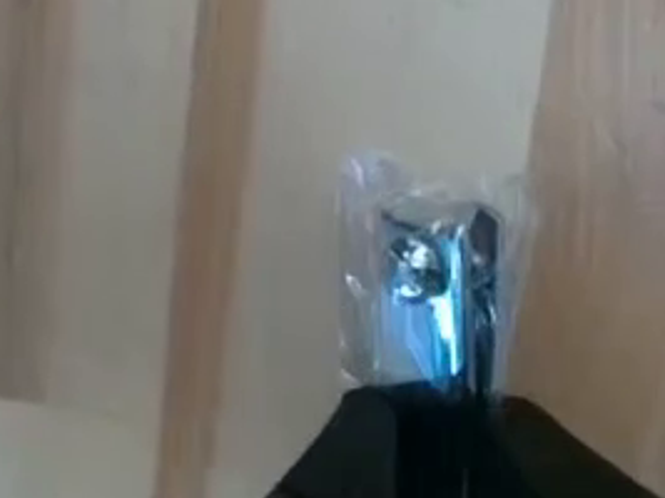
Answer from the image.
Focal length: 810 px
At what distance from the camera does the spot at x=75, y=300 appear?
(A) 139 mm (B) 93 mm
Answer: (B)
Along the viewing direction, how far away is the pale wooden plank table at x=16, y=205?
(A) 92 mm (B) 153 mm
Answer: (A)
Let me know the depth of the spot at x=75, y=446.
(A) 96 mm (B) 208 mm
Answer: (A)
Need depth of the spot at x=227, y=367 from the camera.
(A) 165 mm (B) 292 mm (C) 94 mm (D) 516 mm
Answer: (C)
